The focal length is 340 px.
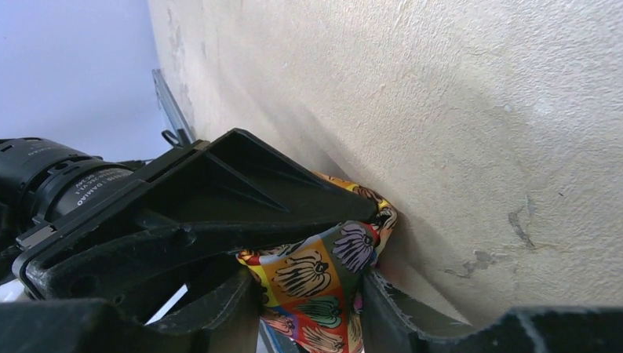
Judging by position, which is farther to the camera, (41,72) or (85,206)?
(41,72)

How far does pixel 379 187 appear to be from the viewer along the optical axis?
0.155 metres

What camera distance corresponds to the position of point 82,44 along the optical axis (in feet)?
2.018

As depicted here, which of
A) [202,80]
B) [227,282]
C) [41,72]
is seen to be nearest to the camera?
[227,282]

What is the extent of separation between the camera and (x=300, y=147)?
0.705 feet

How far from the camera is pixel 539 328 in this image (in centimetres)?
3.2

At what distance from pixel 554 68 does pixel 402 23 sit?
0.054 meters

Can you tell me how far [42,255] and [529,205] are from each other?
0.148 metres

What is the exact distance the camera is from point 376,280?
113 mm

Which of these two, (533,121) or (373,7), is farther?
(373,7)

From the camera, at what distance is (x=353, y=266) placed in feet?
0.413

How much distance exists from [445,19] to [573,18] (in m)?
0.036

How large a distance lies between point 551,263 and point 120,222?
0.456 feet

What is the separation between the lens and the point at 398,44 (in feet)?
0.402

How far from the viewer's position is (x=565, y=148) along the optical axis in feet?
0.273

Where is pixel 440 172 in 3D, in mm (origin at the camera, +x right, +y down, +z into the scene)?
(46, -1, 121)

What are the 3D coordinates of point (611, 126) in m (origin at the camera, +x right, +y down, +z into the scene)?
(0.067, -0.011, 0.074)

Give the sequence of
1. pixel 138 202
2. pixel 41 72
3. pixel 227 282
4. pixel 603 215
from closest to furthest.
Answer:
pixel 603 215, pixel 227 282, pixel 138 202, pixel 41 72

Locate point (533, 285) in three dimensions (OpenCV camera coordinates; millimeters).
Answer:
(67, 33, 100)

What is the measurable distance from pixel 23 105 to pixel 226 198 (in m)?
0.704

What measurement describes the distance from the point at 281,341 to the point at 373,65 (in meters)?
0.327

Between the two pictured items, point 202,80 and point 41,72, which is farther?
point 41,72

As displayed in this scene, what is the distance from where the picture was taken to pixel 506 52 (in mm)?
90
